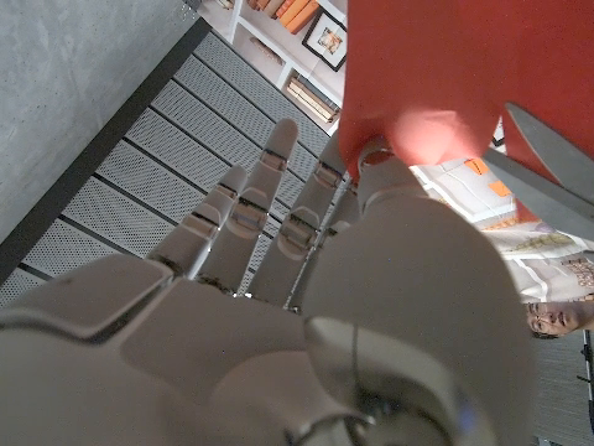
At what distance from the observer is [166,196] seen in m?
1.28

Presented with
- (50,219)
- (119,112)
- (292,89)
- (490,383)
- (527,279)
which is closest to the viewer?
(490,383)

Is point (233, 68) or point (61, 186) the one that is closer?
point (61, 186)

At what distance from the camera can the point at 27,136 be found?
2.653ft

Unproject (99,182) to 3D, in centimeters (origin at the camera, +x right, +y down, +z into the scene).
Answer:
(-84.7, -15.7, 116.0)

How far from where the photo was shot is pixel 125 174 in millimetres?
1217

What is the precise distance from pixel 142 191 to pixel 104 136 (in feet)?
0.88

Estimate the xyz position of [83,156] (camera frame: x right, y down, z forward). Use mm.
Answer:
(-906, -257, 1149)

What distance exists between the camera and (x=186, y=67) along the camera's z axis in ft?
4.78

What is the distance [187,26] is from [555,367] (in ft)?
8.77

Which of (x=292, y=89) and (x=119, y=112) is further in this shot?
(x=119, y=112)

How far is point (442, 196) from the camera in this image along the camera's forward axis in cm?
86.5

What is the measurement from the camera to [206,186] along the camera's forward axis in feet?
4.53

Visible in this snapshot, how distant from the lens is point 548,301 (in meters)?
0.98

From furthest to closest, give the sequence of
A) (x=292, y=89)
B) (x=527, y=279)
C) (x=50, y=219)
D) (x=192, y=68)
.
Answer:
(x=192, y=68) → (x=50, y=219) → (x=527, y=279) → (x=292, y=89)

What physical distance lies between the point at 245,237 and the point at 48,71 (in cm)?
98.9

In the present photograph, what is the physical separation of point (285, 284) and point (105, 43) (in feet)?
3.84

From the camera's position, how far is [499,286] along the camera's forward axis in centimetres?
5.0

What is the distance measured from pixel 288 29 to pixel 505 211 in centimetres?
75.0

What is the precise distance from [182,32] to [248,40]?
3.110 feet

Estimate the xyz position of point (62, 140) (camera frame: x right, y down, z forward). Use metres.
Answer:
(-0.853, -0.274, 0.985)

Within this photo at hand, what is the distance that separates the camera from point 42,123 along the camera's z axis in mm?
838
